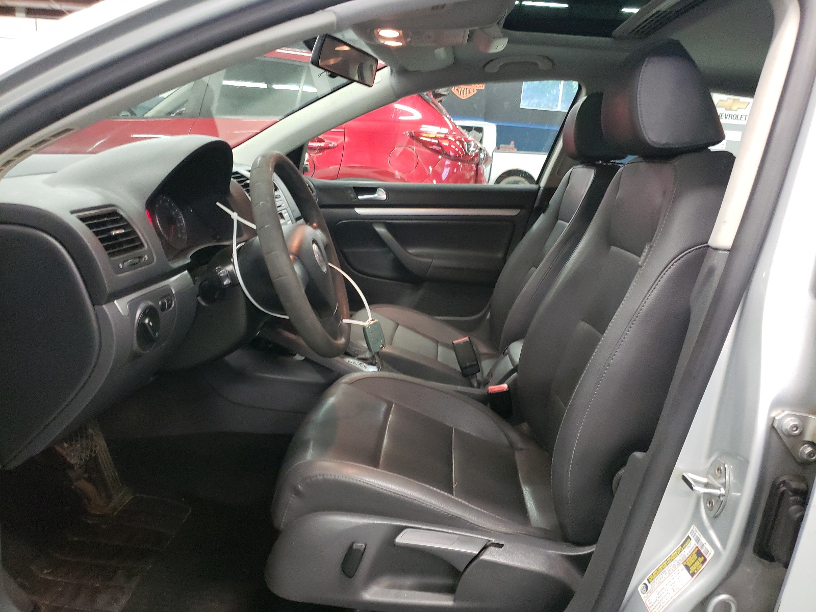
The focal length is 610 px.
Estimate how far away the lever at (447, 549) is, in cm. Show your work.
Endpoints: (394, 540), (478, 552)
Real span ≈ 13.1 cm
Span in pixels = √((478 − 394)² + (552 − 540)²) = 85 px
Depth = focal length × real span / span in pixels = 610 × 13.1 / 85 = 94.0 cm
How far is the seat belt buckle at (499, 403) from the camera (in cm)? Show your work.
Endpoints: (505, 382), (505, 419)
Real span ≈ 8.4 cm
Span in pixels = 419 − 382 = 37 px
Depth = focal length × real span / span in pixels = 610 × 8.4 / 37 = 138.5 cm
